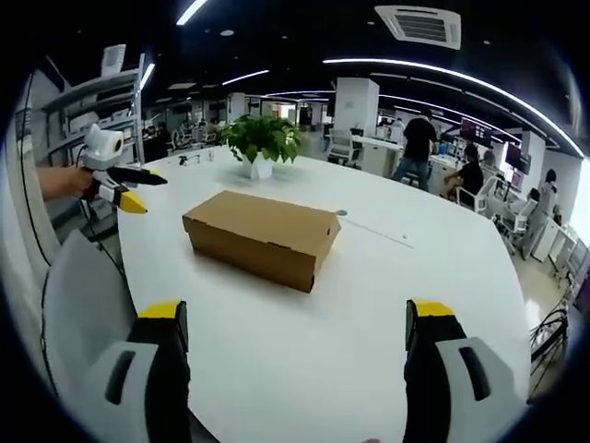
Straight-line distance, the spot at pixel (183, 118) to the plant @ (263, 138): six thousand four hundred sixty-eight millimetres.
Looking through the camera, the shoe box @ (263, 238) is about three hundred sixteen millimetres away.
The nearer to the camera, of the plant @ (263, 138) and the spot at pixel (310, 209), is the spot at pixel (310, 209).
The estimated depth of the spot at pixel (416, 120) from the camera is two thousand thirty-one millimetres.
